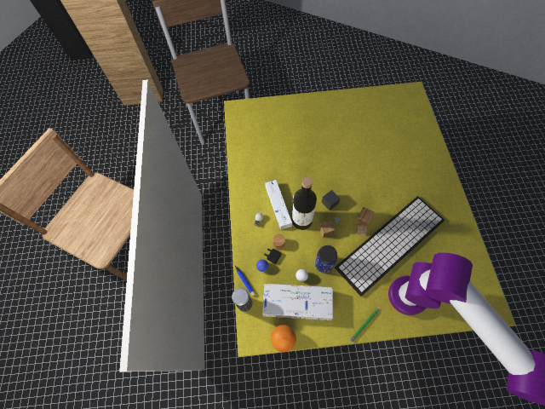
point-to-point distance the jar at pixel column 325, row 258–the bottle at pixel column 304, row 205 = 18.3 cm
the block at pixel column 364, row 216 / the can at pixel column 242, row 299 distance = 52.6 cm
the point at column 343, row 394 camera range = 183.8 cm
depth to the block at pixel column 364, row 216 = 124.2 cm
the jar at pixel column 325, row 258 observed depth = 110.9 cm
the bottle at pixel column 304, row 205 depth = 110.8 cm
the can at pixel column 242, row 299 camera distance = 105.0 cm
